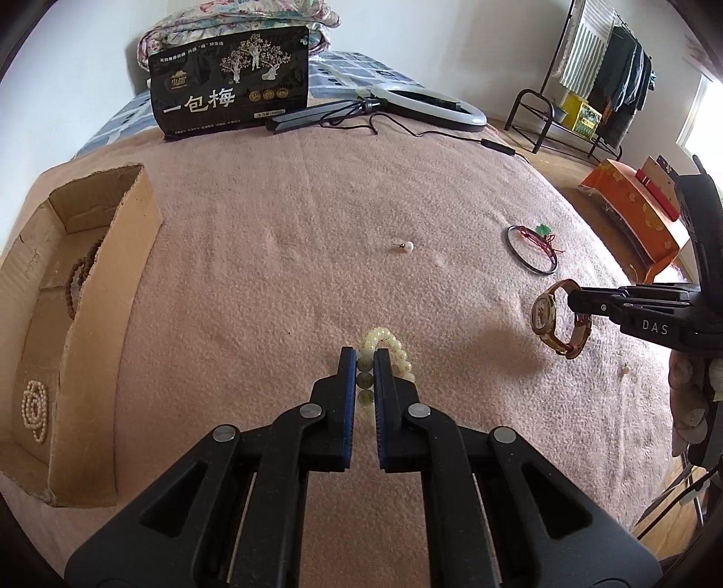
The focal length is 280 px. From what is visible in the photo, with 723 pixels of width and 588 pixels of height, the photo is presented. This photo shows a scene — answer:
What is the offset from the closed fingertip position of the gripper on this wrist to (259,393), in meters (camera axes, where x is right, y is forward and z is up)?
(-0.059, 0.014, -0.028)

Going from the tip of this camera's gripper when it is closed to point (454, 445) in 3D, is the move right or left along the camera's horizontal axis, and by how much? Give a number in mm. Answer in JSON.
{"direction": "right", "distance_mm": 25}

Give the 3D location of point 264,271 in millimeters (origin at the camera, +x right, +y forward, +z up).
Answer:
(-72, 196, 10)

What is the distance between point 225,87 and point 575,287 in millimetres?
470

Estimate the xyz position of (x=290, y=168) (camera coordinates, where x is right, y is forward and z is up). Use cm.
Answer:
(-7.9, 28.1, 12.8)

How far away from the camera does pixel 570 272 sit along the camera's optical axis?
0.25 metres

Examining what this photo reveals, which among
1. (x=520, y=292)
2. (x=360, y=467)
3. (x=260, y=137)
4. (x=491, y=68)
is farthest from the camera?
(x=491, y=68)

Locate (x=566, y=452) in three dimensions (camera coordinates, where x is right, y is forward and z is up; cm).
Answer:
(15.2, 13.7, -12.5)

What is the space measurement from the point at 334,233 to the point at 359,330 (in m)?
0.09

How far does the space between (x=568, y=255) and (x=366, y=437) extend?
1.003 ft

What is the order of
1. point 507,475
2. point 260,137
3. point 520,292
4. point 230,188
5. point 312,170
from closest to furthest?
point 507,475 → point 520,292 → point 230,188 → point 312,170 → point 260,137

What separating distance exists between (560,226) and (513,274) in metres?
0.16

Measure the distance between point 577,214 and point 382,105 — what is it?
0.39 metres

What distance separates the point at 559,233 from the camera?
0.966 feet

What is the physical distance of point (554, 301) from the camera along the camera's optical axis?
17.4 centimetres

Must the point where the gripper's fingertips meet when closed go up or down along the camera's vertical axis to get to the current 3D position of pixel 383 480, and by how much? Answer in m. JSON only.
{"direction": "down", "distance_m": 0.073}

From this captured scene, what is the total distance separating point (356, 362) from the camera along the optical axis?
4.85 inches

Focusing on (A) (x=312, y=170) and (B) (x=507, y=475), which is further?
(A) (x=312, y=170)

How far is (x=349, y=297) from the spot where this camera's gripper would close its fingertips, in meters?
0.07

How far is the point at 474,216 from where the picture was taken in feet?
0.90

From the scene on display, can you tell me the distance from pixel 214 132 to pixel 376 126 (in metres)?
0.25

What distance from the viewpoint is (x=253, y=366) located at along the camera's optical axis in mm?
154

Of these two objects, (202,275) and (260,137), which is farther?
(260,137)

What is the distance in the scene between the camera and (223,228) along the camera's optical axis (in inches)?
8.51

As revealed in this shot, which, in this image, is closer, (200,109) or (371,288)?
(371,288)

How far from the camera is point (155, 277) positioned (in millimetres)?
178

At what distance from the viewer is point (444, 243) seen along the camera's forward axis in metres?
0.24
